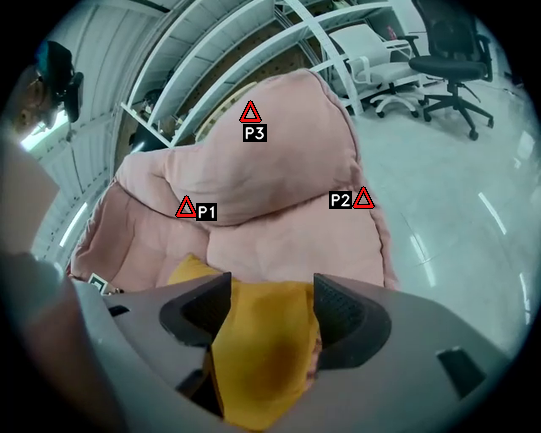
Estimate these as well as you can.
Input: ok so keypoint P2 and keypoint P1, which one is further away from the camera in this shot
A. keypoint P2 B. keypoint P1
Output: B
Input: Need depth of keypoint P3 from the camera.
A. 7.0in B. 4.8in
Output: B
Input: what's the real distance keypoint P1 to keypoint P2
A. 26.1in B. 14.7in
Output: B
